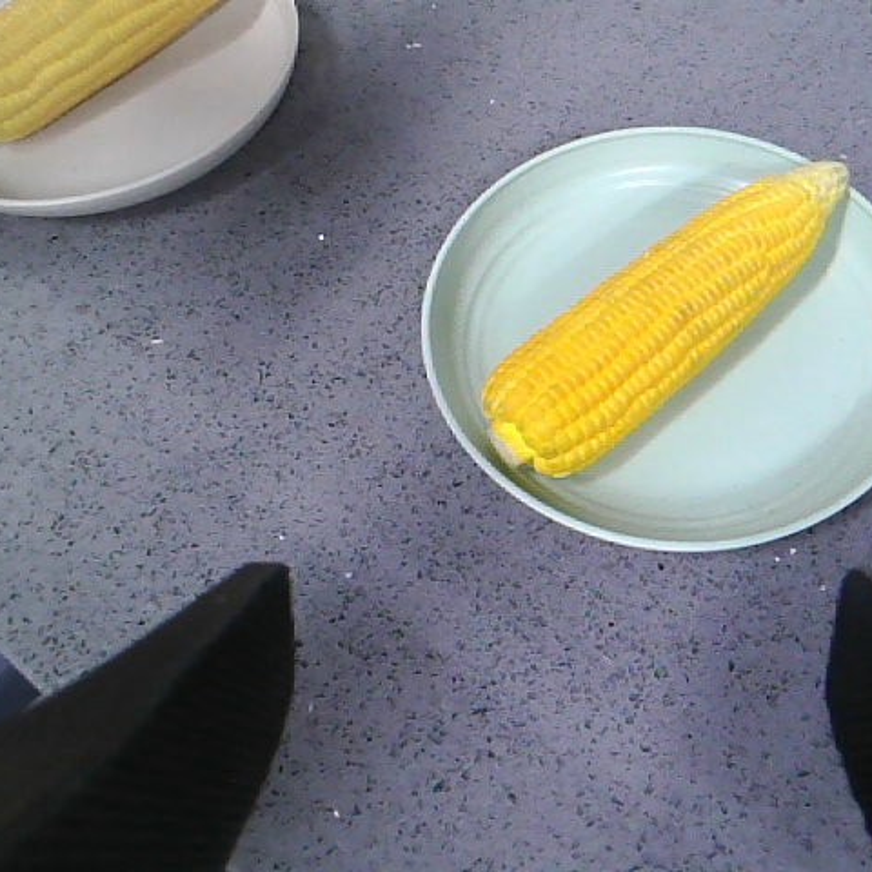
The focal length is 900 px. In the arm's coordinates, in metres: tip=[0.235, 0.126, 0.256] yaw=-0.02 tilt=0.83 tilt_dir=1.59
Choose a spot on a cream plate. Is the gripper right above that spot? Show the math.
Cream plate: pixel (169, 137)
Going straight down, the gripper lands at: (580, 753)
Offset right in the picture ≈ -0.181 m
Offset up in the picture ≈ 0.252 m
Picture right, in the arm's axes = (cos(yaw), sin(yaw)) = (cos(-0.02), sin(-0.02)) = (1.000, -0.020)
Picture up, in the arm's axes = (-sin(yaw), cos(yaw)) = (0.020, 1.000)
Move = offset right × picture right + offset up × picture up = -0.181 × (1.000, -0.020) + 0.252 × (0.020, 1.000) = (-0.176, 0.256) m
Target = tip + move = (0.235, 0.126) + (-0.176, 0.256) = (0.059, 0.382) m
Length of the move = √((-0.176)² + 0.256²) = 0.311 m
Lined up (within 0.02 m)? 0.311 ≥ 0.02, so no
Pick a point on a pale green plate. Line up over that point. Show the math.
Pale green plate: pixel (827, 436)
Going straight down, the gripper lands at: (580, 753)
Offset right in the picture ≈ 0.086 m
Offset up in the picture ≈ 0.106 m
Picture right, in the arm's axes = (cos(yaw), sin(yaw)) = (cos(-0.02), sin(-0.02)) = (1.000, -0.020)
Picture up, in the arm's axes = (-sin(yaw), cos(yaw)) = (0.020, 1.000)
Move = offset right × picture right + offset up × picture up = 0.086 × (1.000, -0.020) + 0.106 × (0.020, 1.000) = (0.088, 0.104) m
Target = tip + move = (0.235, 0.126) + (0.088, 0.104) = (0.323, 0.230) m
Length of the move = √(0.088² + 0.104²) = 0.136 m
Lined up to begin with (within 0.02 m)? 0.136 ≥ 0.02, so no
